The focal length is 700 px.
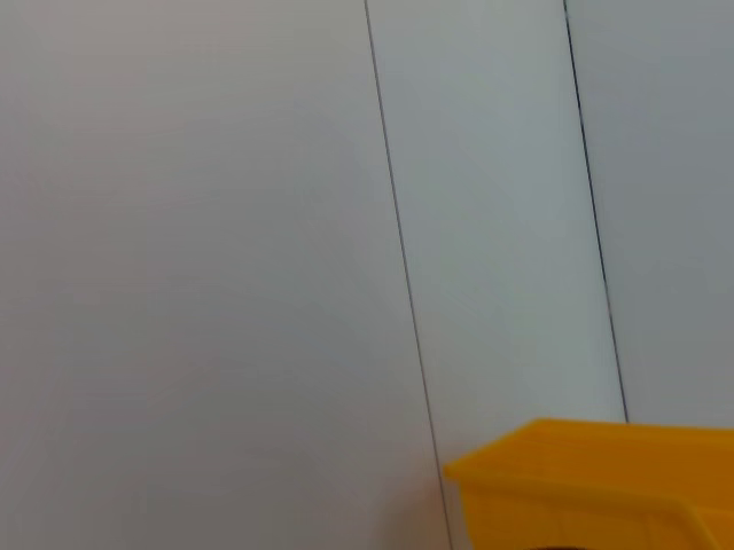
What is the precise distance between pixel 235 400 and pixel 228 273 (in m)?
0.09

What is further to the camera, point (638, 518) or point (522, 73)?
point (522, 73)

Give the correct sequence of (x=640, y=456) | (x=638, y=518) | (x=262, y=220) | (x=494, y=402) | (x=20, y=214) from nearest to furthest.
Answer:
(x=20, y=214)
(x=638, y=518)
(x=262, y=220)
(x=640, y=456)
(x=494, y=402)

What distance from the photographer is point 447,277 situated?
26.22 inches

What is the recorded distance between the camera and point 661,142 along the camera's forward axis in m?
0.86

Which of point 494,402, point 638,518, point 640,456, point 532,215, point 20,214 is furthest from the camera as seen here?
point 532,215

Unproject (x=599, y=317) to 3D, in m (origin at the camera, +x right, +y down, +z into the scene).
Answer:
(0.309, 0.051, 0.906)

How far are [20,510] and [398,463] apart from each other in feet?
1.01

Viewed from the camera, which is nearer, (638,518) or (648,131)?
(638,518)

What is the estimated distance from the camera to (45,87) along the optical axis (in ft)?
1.30

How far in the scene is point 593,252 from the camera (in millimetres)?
912

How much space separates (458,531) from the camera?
2.095ft

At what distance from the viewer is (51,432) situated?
379 millimetres

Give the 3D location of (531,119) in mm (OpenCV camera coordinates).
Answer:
(199, -184, 813)

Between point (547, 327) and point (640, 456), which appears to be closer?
point (640, 456)

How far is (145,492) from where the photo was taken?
41.6 centimetres

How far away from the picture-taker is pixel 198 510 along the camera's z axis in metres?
0.44

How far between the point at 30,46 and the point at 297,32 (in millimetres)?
214

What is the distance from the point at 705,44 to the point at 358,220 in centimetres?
52.2

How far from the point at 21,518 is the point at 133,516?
65 millimetres

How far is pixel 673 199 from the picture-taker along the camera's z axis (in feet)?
2.83

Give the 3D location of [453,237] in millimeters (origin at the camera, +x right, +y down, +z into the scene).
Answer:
(92, -40, 678)

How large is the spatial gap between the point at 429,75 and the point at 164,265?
1.147ft
